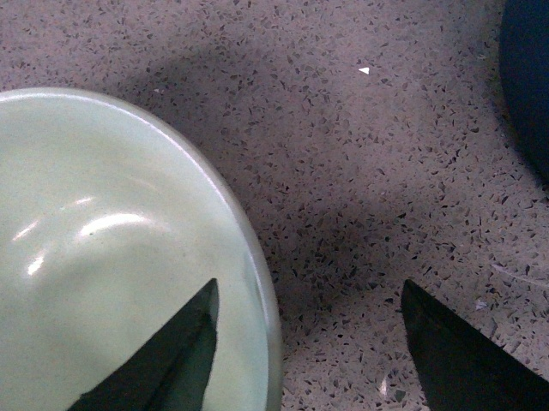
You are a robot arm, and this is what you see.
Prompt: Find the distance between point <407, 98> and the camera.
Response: Its depth is about 124 millimeters.

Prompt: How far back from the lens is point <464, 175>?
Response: About 118 millimeters from the camera.

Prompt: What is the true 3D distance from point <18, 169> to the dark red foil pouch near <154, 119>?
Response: There isn't a dark red foil pouch in this view.

